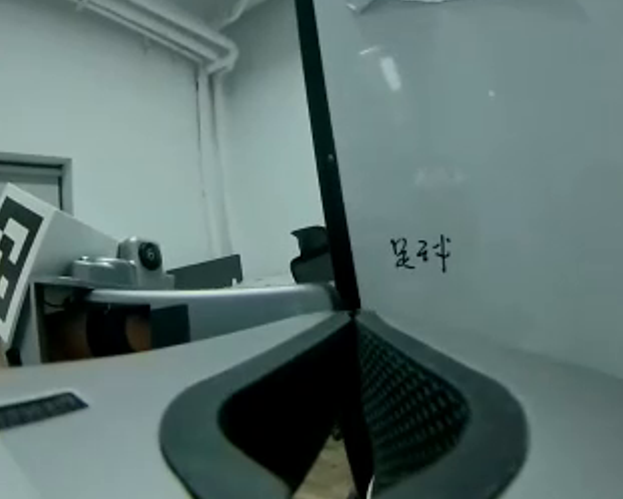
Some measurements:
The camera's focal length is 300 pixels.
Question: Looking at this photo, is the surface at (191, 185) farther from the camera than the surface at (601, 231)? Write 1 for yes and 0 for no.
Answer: 1

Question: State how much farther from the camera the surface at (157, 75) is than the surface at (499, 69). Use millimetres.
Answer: 1959 mm

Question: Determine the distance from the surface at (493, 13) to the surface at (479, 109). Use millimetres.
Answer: 89 mm

